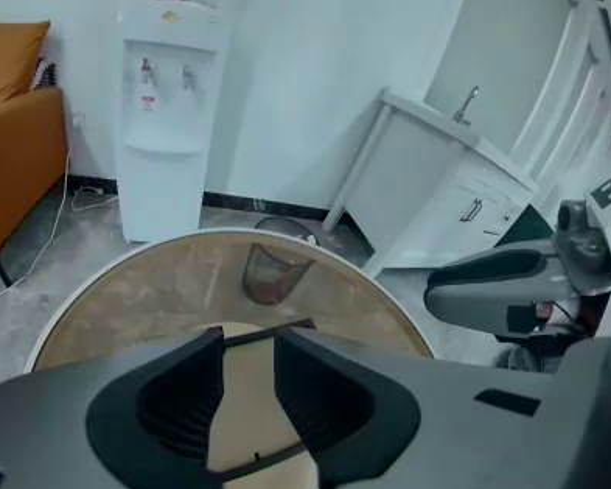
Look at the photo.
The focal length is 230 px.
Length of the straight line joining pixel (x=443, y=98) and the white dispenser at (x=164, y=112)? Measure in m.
about 1.556 m
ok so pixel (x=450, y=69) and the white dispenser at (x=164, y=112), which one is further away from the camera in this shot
pixel (x=450, y=69)
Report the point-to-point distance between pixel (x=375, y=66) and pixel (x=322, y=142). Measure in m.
about 0.424 m
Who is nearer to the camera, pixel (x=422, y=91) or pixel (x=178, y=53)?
pixel (x=178, y=53)
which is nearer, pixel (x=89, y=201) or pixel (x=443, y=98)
pixel (x=89, y=201)
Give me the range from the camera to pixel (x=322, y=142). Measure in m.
about 1.076 m
